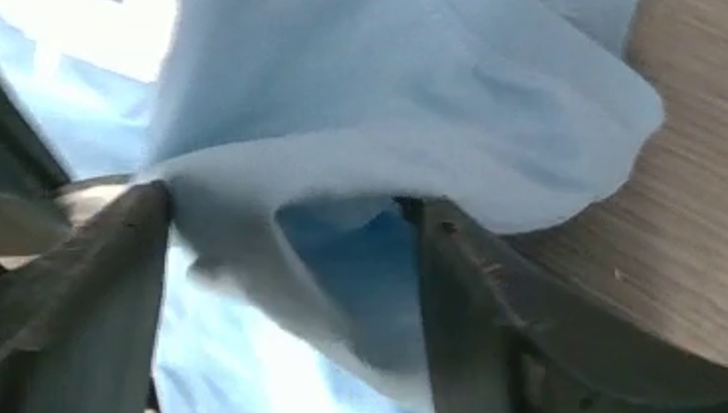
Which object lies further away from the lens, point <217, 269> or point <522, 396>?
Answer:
point <217, 269>
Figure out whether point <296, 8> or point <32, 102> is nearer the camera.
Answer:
point <296, 8>
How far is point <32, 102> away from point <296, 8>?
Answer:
approx. 16.1 cm
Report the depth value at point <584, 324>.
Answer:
approx. 9.2 cm
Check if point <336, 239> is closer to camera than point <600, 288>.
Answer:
yes
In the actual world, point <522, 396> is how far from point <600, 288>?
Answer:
approx. 17.8 cm
